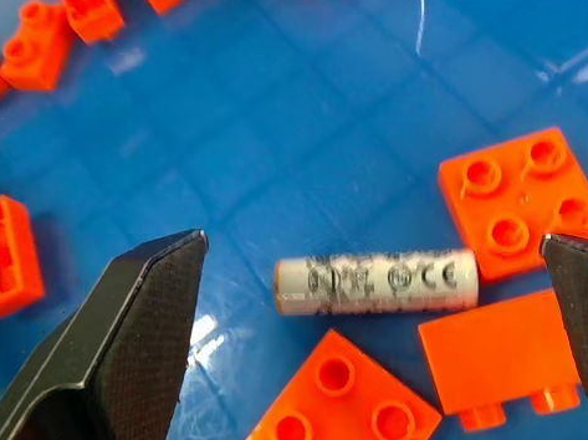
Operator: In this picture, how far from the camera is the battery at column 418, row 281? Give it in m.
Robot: approx. 0.114 metres
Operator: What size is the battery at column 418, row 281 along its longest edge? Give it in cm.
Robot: approx. 4.8 centimetres
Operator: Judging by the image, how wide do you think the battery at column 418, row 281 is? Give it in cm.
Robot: approx. 1.4 centimetres
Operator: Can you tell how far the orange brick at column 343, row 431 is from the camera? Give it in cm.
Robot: approx. 10.8 centimetres
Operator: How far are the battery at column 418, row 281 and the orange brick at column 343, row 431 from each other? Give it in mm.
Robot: approx. 38 millimetres
